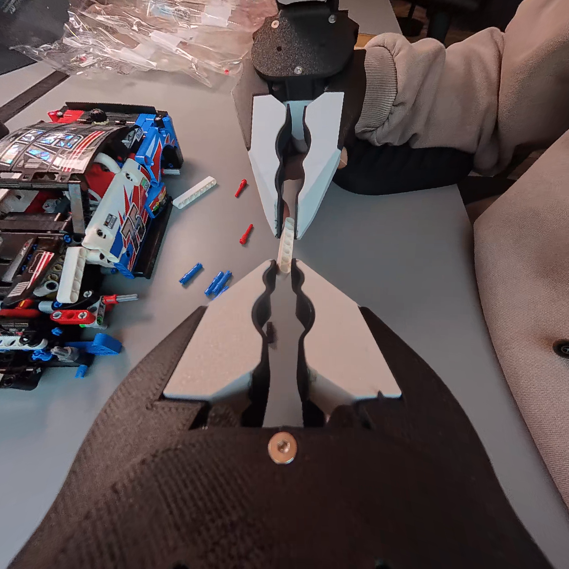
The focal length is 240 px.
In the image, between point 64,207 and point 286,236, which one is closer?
point 286,236

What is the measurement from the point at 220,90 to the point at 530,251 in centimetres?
45.4

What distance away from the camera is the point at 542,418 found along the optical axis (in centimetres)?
15.2

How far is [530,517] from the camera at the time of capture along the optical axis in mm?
138

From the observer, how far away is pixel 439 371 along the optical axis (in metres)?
0.178

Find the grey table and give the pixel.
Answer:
(385, 277)

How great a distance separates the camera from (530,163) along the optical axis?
311 mm

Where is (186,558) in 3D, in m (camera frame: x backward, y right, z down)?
(-0.037, -0.015, 0.043)

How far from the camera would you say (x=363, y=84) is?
0.529 ft

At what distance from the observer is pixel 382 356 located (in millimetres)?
75

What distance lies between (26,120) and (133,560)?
495 mm

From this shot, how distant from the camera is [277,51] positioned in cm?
16.8

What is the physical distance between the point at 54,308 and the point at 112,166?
118mm

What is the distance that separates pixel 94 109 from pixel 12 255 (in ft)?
0.620

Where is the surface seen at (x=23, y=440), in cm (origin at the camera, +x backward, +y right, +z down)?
(-14.5, -15.8, 9.4)

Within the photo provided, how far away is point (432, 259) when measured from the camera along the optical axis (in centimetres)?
23.1

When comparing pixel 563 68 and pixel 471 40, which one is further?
pixel 471 40

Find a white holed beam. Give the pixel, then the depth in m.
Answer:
(285, 246), 0.155 m

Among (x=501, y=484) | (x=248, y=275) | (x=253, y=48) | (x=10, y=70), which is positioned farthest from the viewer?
(x=10, y=70)
